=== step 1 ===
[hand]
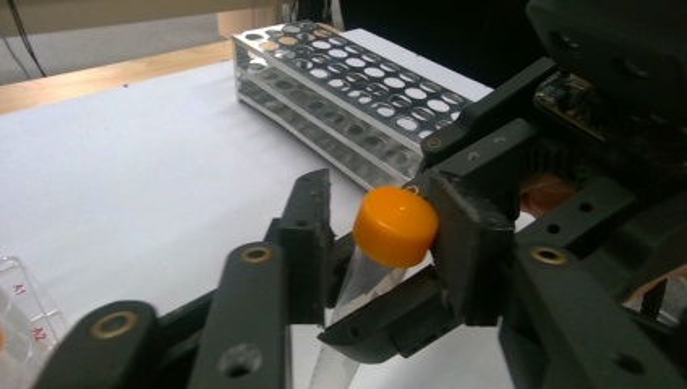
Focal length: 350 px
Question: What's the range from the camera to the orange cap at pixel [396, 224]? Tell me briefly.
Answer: Somewhere near 80mm.

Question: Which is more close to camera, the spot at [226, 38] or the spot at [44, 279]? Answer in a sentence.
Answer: The spot at [44, 279] is the nearer one.

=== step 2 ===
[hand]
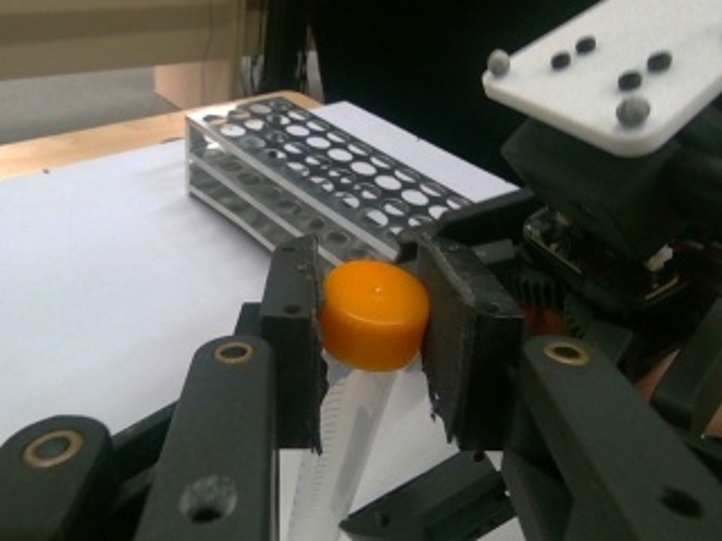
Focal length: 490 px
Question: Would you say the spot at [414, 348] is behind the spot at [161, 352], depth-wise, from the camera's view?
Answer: no

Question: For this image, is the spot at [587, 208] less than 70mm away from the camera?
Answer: no

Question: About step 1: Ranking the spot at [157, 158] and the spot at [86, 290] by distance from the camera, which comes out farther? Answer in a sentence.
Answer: The spot at [157, 158] is further.

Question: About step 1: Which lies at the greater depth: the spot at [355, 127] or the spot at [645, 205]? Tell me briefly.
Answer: Probably the spot at [355, 127].

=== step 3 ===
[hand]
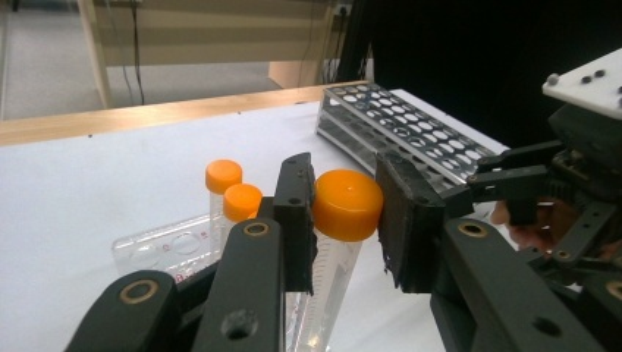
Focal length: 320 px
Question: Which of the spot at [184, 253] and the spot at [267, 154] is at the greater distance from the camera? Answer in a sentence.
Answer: The spot at [267, 154] is the farther one.

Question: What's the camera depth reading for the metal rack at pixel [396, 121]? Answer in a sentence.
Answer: The metal rack at pixel [396, 121] sits about 395mm away.

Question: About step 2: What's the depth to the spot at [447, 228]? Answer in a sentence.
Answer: It's roughly 178mm from the lens.

